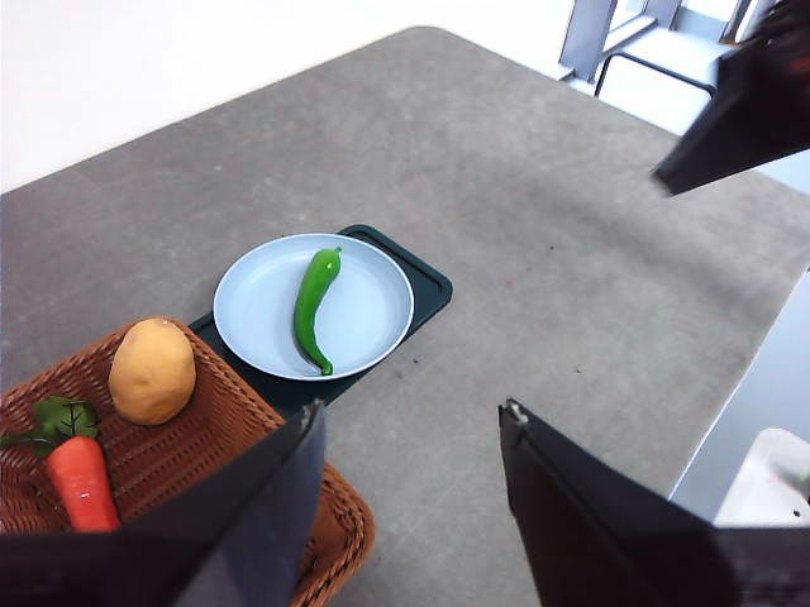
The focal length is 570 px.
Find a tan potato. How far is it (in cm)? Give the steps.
Location: (153, 376)
Edge pixels: (129, 420), (176, 326)
Apparent size = √((176 − 129)² + (420 − 326)²) = 105 px
Real size ≈ 8.4 cm
Depth = focal length × real size / apparent size = 570 × 8.4 / 105 = 45.6 cm
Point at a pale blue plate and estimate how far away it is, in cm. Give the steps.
Location: (363, 316)
Edge pixels: (213, 307), (413, 307)
Apparent size = 413 − 213 = 200 px
Real size ≈ 20.6 cm
Depth = focal length × real size / apparent size = 570 × 20.6 / 200 = 58.7 cm
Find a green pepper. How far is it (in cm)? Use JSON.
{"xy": [324, 266], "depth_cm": 62.4}
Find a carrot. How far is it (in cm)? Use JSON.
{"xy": [77, 471], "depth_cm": 43.2}
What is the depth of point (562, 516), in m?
0.094
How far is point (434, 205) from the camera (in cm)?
75.2
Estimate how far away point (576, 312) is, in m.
0.645
